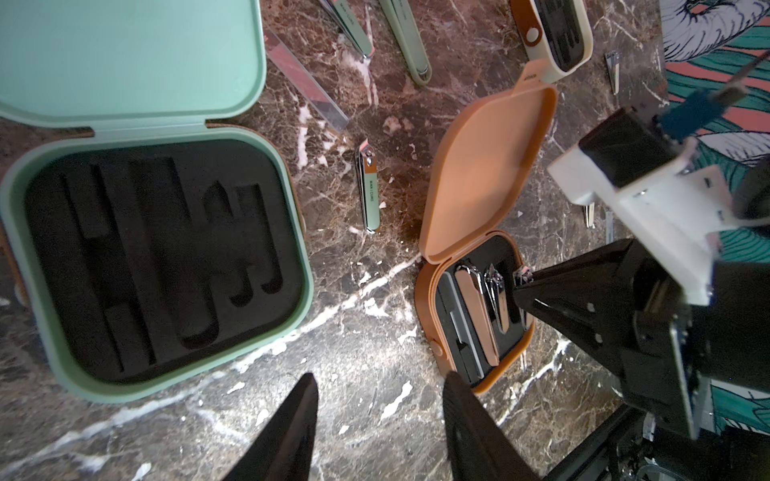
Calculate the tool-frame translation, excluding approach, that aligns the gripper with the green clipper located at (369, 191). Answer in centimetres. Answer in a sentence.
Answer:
The alignment correction needed for the green clipper located at (369, 191) in the end effector's frame is 1 centimetre to the left and 3 centimetres up.
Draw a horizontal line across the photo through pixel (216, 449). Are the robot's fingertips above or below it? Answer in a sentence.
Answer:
In the photo, the robot's fingertips are above pixel (216, 449).
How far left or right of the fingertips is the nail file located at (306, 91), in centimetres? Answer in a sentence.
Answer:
To line the gripper up with the nail file located at (306, 91), it needs to move 5 centimetres to the left.
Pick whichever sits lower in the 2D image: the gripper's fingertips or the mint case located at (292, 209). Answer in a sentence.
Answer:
The gripper's fingertips are lower in the 2D image.
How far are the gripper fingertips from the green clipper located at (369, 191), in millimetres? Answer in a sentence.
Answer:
The green clipper located at (369, 191) is located 120 millimetres from the end effector's fingertips.
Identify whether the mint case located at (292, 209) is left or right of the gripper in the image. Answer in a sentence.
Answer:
To reach the mint case located at (292, 209), the hand has to go left.
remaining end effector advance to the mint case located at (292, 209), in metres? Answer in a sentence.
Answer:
In the pointing direction, the distance still to close between the jaws and the mint case located at (292, 209) is 0.08 metres.
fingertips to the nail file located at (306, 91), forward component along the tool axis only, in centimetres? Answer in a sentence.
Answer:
Measured along the approach axis, the fingertips are short of the nail file located at (306, 91) by 14 centimetres.
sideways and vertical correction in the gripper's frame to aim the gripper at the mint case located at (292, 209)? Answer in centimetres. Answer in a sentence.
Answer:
To line the gripper up with the mint case located at (292, 209) in its own frame, it should move 5 centimetres to the left and 3 centimetres up.
